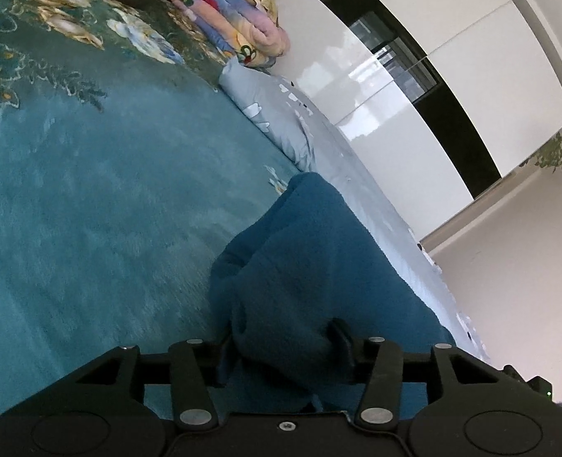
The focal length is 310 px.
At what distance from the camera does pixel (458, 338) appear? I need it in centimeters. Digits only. 77.9
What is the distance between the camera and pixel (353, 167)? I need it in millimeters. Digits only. 1050
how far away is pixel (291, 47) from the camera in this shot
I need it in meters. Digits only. 1.649
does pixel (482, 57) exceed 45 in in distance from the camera yes
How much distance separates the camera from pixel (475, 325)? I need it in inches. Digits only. 89.2
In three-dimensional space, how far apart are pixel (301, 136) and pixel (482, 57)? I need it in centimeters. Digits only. 179.9
